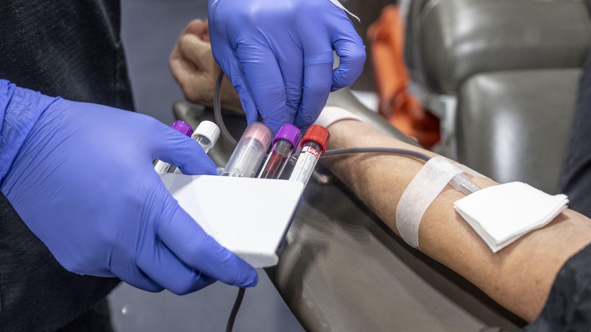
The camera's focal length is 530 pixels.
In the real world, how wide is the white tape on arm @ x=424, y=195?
21 millimeters
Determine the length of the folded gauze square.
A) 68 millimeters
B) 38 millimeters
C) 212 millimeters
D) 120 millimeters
A
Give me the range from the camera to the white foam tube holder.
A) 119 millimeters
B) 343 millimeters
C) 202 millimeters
B
